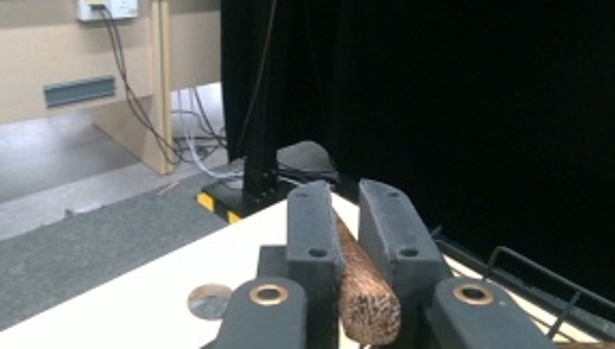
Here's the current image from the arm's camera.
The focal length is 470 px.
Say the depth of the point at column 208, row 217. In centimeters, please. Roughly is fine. 156 cm or so.
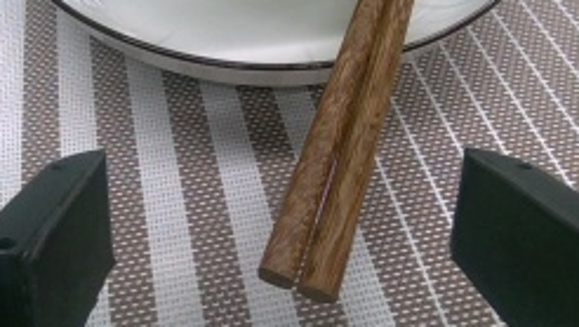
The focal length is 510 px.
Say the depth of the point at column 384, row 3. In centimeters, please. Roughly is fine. 13 cm or so.
